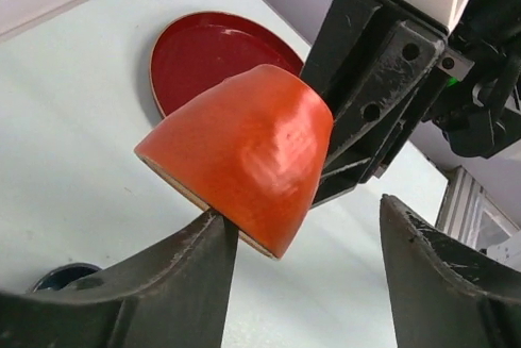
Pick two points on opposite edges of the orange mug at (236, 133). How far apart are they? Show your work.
True size ≈ 5.4 cm
Edge pixels: (191, 100), (315, 191)
Apparent size = √((315 − 191)² + (191 − 100)²) = 154 px
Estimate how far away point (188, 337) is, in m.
0.090
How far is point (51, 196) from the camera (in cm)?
47.3
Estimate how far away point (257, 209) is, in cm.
12.9
